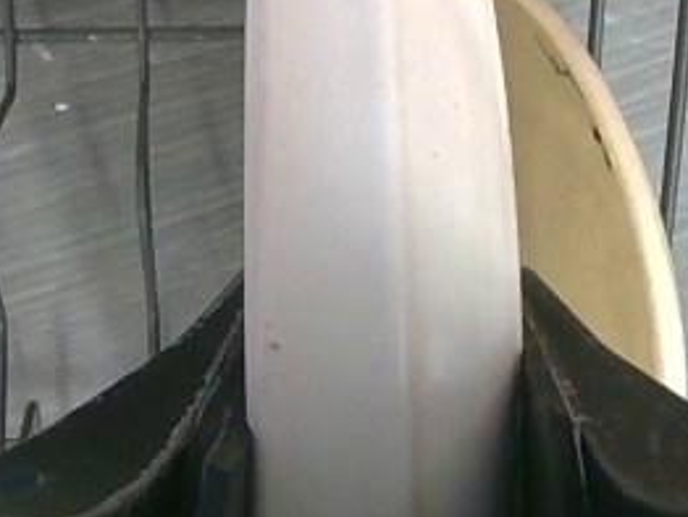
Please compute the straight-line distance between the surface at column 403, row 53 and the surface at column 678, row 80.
0.209 meters
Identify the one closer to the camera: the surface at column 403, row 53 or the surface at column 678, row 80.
the surface at column 403, row 53
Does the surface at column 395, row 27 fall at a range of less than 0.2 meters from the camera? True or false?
true
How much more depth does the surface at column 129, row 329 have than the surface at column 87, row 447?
0.221 meters
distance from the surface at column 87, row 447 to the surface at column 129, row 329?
0.225 meters
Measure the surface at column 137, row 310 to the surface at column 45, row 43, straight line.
0.079 meters
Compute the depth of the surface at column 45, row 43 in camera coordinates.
0.270 meters
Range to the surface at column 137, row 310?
0.301 meters
